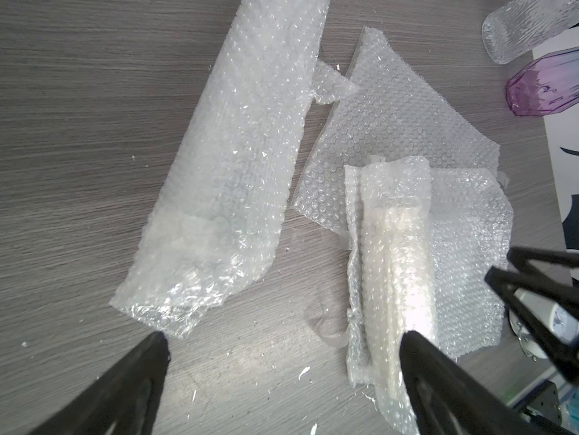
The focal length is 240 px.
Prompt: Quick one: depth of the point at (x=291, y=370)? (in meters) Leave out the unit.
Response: 0.261

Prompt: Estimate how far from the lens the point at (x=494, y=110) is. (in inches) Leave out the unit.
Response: 17.0

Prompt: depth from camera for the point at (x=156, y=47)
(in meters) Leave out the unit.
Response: 0.216

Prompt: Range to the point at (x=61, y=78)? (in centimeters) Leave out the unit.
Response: 18.6

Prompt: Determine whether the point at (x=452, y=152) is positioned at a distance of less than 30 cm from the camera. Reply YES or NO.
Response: NO

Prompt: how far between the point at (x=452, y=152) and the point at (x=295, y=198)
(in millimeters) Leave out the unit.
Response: 270

